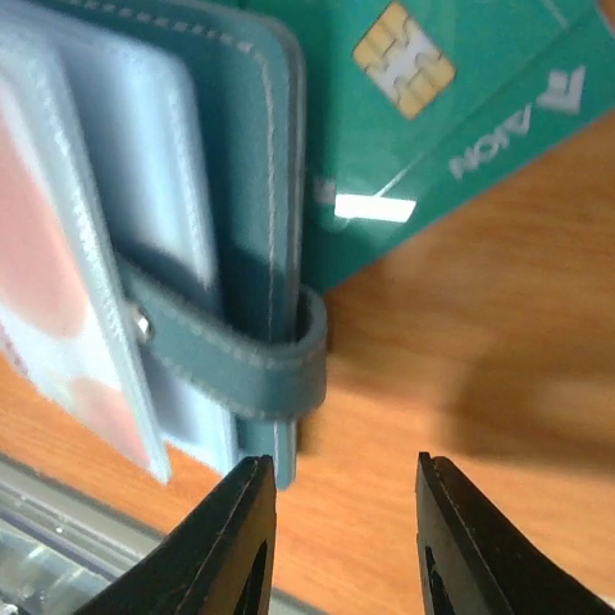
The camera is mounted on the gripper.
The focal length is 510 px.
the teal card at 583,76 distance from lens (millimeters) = 52
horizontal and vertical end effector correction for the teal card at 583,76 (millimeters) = right 25 and up 71
